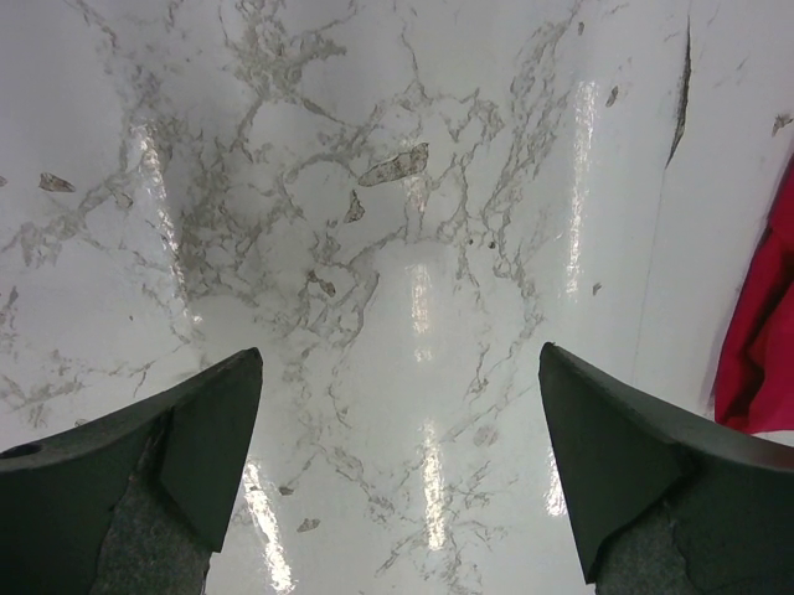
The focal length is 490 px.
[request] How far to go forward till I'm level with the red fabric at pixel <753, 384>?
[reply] Roughly 4.0 cm ahead of the tips.
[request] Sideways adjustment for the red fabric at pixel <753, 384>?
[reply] For the red fabric at pixel <753, 384>: 17.8 cm to the right.
